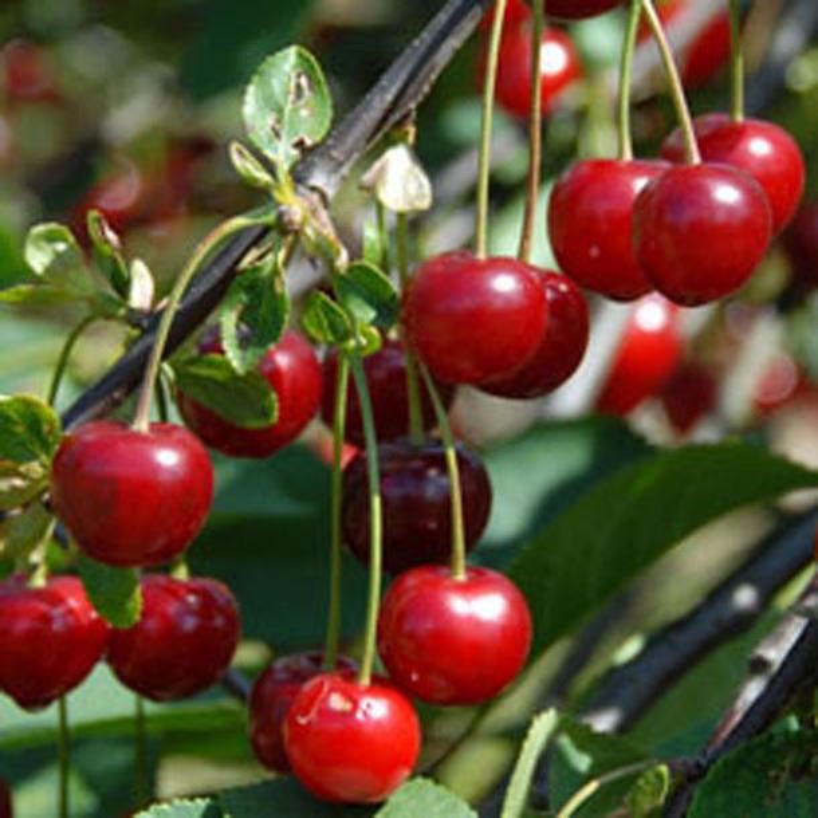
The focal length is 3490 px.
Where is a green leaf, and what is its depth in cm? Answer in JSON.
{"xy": [287, 106], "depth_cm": 44.1}
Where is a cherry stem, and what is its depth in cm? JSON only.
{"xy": [372, 526], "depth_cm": 45.2}
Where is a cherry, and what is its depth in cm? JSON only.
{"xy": [132, 491], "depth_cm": 42.3}
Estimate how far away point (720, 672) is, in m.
0.567
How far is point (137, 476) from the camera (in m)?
0.423
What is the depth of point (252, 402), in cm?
44.6
